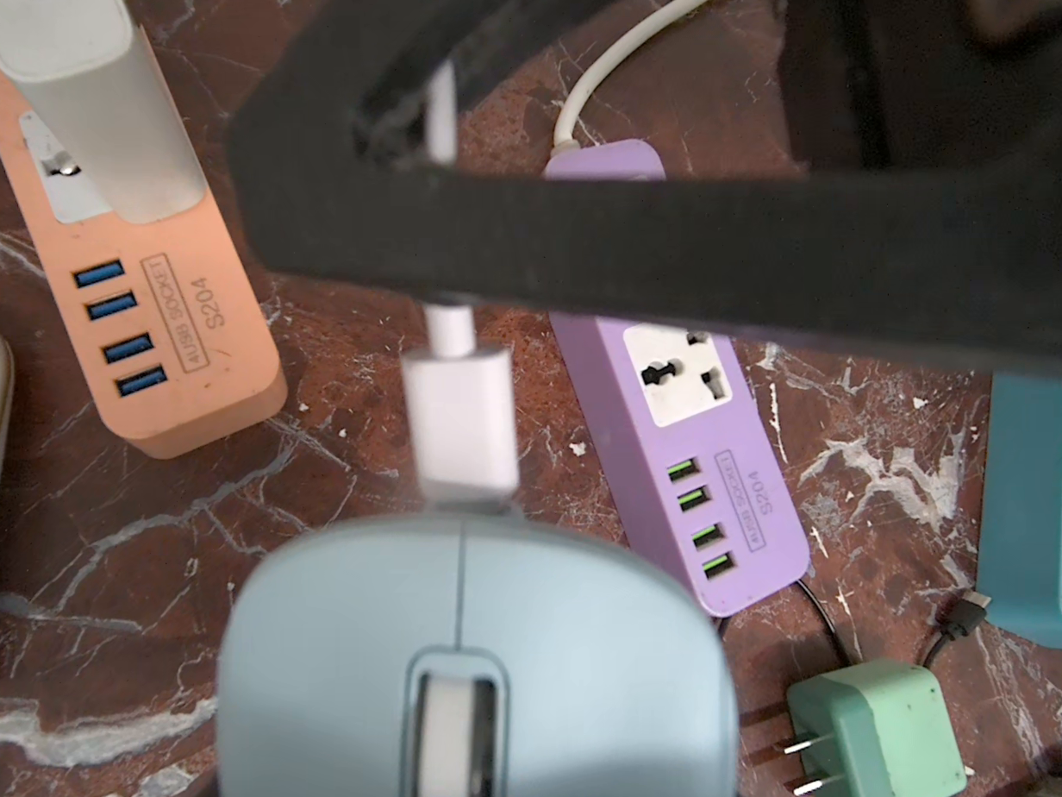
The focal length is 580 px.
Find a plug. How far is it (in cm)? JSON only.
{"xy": [872, 742], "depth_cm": 19.9}
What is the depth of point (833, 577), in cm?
23.9
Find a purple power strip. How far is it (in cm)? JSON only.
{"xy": [717, 448], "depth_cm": 20.0}
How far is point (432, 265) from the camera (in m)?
0.052
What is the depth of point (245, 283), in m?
0.171
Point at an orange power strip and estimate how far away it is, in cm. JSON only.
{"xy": [159, 310], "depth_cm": 16.4}
